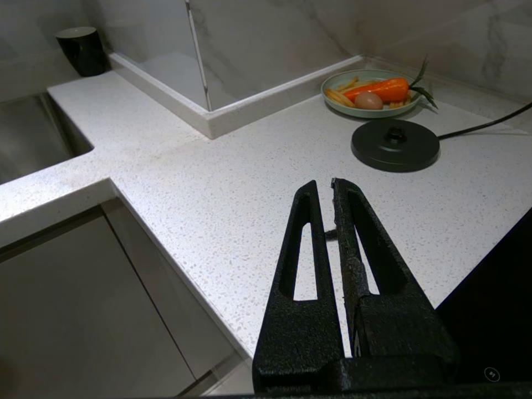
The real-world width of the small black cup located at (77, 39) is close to 8.0 cm.
